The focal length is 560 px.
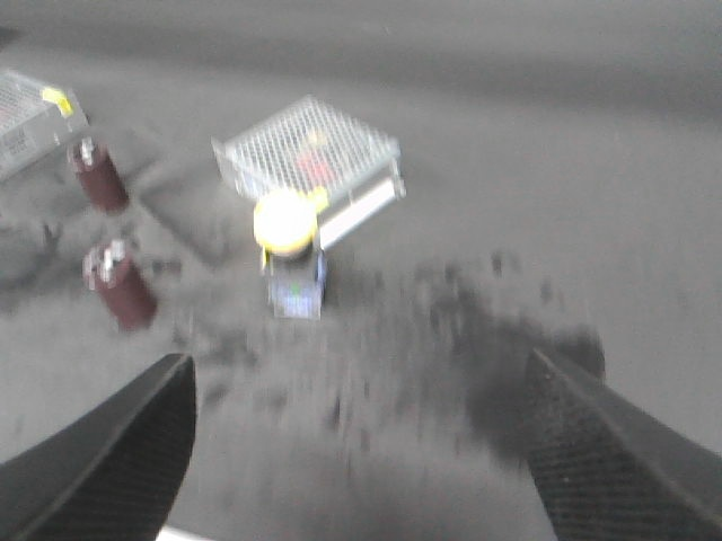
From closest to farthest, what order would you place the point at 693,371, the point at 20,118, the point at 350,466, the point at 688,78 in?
the point at 350,466 → the point at 693,371 → the point at 20,118 → the point at 688,78

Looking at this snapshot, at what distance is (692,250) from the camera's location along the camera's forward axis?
40.7cm

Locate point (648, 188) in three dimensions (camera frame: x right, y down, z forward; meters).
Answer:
(0.231, -0.051, 0.454)

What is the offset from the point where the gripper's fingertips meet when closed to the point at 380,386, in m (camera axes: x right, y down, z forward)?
(0.012, 0.053, 0.225)

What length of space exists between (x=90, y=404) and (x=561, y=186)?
0.380m

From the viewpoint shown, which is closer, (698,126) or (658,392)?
(658,392)

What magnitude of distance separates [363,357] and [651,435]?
0.924 feet

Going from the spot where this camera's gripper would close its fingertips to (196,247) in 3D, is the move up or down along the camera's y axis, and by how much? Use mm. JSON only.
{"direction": "up", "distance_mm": 34}

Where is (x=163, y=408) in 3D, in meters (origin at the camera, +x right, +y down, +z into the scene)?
(-0.033, 0.026, 0.094)

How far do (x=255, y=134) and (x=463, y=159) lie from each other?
180 mm

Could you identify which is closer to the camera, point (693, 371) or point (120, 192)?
point (693, 371)

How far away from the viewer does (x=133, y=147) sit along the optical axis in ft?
1.748

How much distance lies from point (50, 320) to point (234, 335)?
0.437ft

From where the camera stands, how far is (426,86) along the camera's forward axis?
57.9 cm

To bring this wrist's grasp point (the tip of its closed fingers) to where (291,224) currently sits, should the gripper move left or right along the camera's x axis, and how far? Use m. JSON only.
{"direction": "left", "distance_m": 0.042}

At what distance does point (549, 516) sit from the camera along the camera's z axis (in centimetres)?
10.1

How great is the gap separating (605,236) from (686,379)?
12.2cm

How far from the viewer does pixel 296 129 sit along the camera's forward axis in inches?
18.50

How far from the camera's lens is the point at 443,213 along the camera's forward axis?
447 mm

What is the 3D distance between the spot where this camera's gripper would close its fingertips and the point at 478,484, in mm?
214

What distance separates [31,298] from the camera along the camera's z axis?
0.410 meters

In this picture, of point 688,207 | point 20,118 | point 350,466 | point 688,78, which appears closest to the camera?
point 350,466

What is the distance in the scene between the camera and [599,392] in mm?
97

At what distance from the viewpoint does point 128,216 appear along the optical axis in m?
0.465

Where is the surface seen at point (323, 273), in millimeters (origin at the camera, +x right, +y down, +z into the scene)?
(-26, 15, 390)

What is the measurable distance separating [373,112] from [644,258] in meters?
0.280

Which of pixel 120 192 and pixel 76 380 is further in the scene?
pixel 120 192
